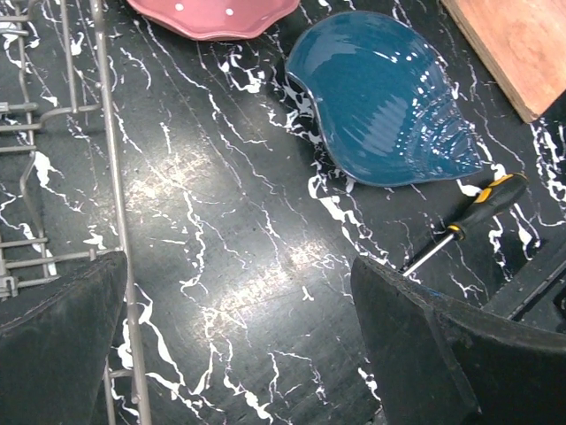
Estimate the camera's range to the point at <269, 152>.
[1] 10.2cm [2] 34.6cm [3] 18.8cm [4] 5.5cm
[2] 34.6cm
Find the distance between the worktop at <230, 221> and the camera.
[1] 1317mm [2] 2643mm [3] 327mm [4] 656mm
[3] 327mm
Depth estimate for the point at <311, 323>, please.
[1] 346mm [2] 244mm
[1] 346mm
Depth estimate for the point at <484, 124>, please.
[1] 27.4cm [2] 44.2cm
[2] 44.2cm
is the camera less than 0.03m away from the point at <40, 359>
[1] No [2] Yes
[1] No
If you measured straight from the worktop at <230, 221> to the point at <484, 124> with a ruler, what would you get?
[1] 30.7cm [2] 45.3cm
[1] 30.7cm
